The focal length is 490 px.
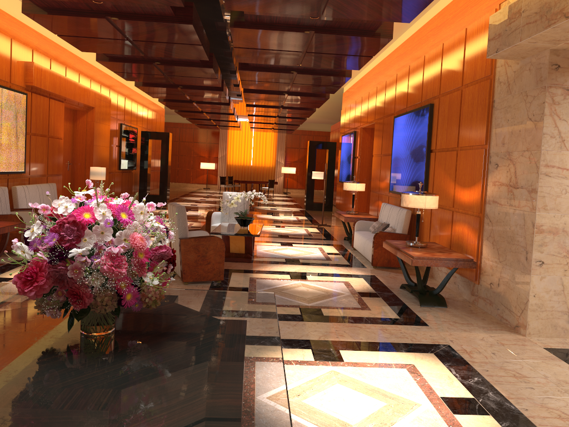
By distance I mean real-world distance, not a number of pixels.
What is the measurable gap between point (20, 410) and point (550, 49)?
4.94 metres

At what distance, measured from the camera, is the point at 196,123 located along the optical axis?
74.5 ft

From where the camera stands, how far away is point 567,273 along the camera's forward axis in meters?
4.72

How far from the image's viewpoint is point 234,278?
6.52m

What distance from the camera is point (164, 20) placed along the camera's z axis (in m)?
6.38

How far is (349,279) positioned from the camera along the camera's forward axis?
6.83 meters

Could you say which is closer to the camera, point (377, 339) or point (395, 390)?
point (395, 390)

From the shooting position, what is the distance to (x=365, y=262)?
26.9 ft

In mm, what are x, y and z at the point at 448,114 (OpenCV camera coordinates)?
(2282, -1105, 6842)

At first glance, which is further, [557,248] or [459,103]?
[459,103]

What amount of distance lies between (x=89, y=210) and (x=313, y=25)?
5.19m

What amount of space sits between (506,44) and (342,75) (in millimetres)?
4921

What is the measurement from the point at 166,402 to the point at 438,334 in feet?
12.1

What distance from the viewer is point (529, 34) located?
14.0 feet

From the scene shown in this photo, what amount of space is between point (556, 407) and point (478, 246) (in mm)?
2651

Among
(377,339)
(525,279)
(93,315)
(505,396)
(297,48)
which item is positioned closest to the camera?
(93,315)

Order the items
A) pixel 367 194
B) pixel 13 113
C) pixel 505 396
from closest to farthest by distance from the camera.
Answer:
pixel 505 396 < pixel 13 113 < pixel 367 194

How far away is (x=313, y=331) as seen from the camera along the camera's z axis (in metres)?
4.57

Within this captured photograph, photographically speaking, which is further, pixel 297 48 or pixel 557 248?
pixel 297 48

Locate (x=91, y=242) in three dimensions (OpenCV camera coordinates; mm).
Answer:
(-737, 185, 1884)

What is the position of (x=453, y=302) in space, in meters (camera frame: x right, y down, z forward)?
(2.03, 1.30, 5.90)

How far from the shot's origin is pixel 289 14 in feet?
18.8

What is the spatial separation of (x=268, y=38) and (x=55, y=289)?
558 centimetres
